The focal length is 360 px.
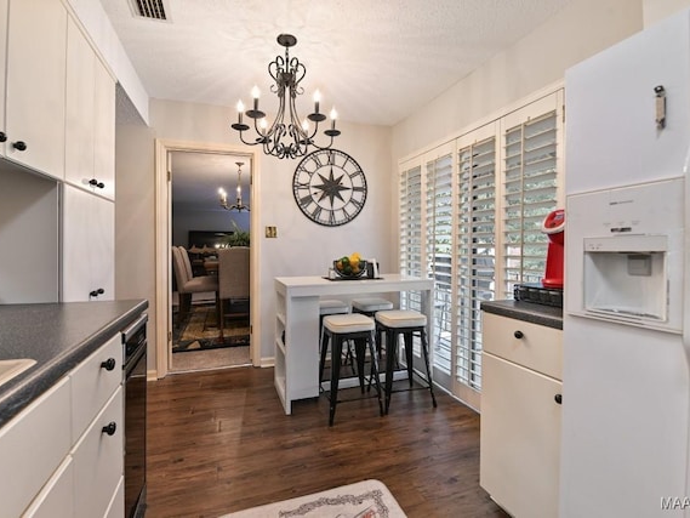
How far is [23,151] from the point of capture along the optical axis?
128 centimetres

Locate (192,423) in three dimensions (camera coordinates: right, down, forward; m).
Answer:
(-1.03, 1.11, 2.44)

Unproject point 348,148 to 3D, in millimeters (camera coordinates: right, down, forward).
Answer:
(43, -1177, 3820)

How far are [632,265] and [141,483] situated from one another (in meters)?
2.06

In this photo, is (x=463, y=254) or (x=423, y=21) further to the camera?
(x=463, y=254)

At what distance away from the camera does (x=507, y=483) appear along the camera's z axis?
1.52 metres

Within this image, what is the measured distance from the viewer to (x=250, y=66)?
2.63m

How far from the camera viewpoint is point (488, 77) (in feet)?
8.37

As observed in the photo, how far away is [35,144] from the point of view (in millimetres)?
1369

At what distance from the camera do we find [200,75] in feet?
9.17

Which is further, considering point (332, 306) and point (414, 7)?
point (332, 306)

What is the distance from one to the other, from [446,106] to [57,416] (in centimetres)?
315

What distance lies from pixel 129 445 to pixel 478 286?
7.20ft

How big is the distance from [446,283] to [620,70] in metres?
2.04

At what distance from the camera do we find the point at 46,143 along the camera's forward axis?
1.45 m

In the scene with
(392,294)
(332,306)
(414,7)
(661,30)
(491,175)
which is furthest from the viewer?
(392,294)

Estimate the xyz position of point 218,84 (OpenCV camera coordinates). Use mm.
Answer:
(-1025, -1424, 2939)

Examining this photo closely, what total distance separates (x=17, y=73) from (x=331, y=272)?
2130 millimetres

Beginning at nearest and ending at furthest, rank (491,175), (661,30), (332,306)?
1. (661,30)
2. (491,175)
3. (332,306)

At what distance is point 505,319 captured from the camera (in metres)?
1.55

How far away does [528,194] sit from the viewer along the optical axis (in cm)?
211

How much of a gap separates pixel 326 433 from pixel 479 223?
1747mm
